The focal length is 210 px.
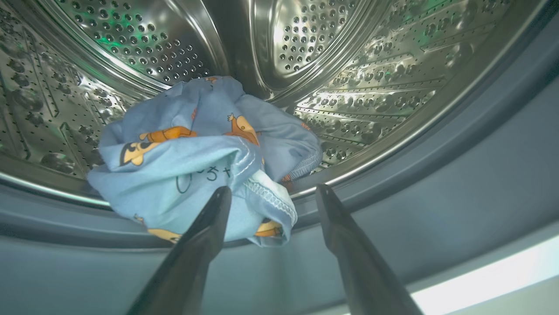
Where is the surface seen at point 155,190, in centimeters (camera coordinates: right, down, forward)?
(-7.6, 2.3, 12.9)

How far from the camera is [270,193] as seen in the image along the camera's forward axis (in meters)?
0.135

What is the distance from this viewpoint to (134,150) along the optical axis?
0.133 metres

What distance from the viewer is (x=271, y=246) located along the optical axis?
146mm

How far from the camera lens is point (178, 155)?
12.9 cm

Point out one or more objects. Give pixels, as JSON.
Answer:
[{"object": "steel drum", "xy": [305, 35]}, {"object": "blue-grey gasket", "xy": [436, 183]}]

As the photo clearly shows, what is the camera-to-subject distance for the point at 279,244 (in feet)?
0.475

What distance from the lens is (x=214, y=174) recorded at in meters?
0.131

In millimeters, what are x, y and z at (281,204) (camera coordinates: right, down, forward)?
(1, 32, 134)

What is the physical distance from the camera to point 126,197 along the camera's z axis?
13.0cm

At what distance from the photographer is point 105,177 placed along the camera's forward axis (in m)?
0.132
